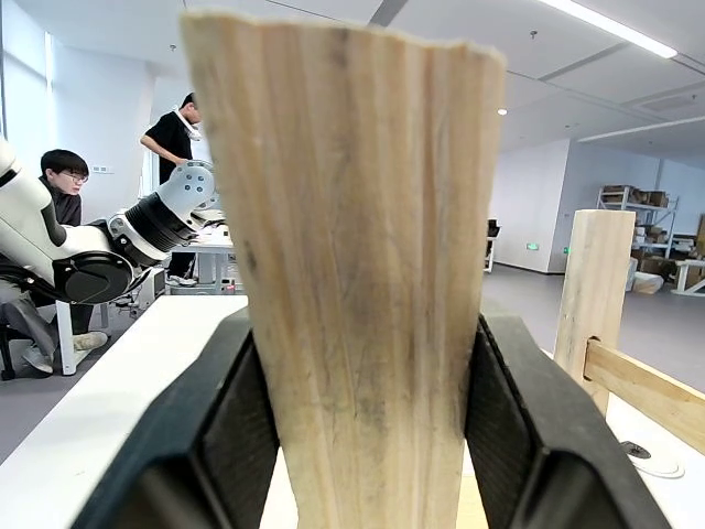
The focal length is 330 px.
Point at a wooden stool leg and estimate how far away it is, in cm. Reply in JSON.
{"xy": [353, 277], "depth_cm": 6.1}
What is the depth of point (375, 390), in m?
0.07
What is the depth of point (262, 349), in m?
0.07
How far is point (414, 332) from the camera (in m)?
0.07
